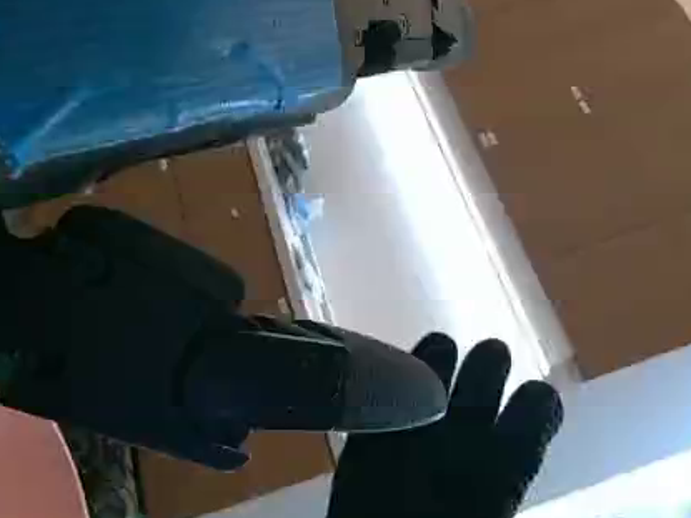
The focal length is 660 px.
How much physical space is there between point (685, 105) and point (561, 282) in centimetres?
73.8

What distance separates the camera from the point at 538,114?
7.025ft

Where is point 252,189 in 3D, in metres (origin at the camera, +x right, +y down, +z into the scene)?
(-0.301, -0.228, 2.131)

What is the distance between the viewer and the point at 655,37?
2179 millimetres

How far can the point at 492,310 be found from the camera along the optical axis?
2.023 metres

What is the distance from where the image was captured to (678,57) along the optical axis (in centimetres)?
212.5

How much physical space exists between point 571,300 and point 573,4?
1.137 meters

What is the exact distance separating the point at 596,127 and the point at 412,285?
0.786 m

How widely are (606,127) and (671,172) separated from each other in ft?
0.817

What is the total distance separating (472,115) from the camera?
2.196 metres

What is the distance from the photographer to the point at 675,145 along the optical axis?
1.992 m

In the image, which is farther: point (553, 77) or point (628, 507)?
point (553, 77)

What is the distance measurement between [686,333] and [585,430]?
3.071ft

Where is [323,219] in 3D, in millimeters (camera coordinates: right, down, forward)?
(-74, -141, 2293)

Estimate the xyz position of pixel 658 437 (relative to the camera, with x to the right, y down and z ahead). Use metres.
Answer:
(0.475, 0.270, 0.976)

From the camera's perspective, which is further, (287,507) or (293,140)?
(293,140)

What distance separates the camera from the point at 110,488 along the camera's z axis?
161.5 cm

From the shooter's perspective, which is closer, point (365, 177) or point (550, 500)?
point (550, 500)

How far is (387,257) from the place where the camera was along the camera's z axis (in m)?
2.192

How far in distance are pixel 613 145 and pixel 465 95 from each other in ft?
1.709

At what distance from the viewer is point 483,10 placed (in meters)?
2.367
